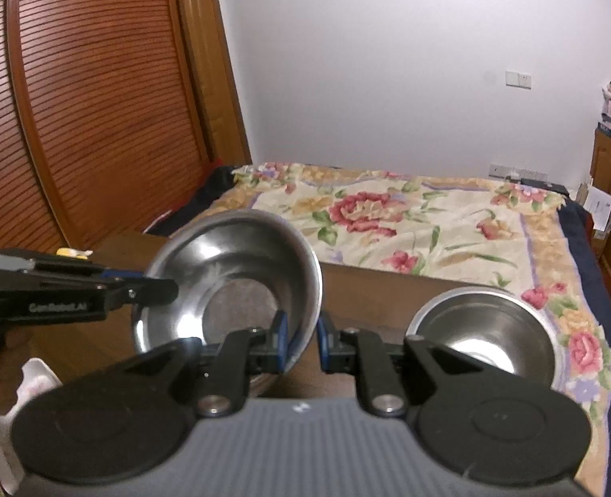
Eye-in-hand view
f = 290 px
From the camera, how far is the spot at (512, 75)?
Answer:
Around 1149mm.
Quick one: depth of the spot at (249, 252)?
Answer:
Around 185mm.
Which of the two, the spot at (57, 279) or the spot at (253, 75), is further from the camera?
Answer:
The spot at (253, 75).
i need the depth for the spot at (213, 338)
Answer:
Around 178mm.
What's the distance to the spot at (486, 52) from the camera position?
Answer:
Around 1151mm.
